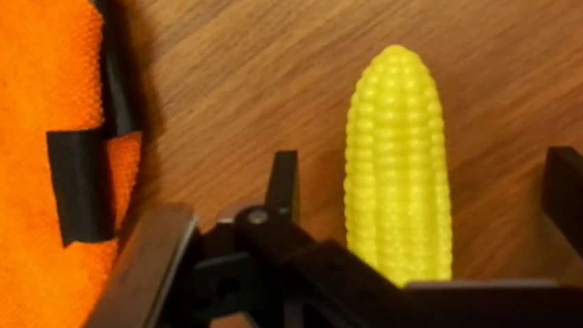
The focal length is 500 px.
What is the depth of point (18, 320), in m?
0.178
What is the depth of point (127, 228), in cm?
18.8
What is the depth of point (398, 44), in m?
0.177
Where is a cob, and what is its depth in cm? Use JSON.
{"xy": [397, 197], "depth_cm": 15.3}
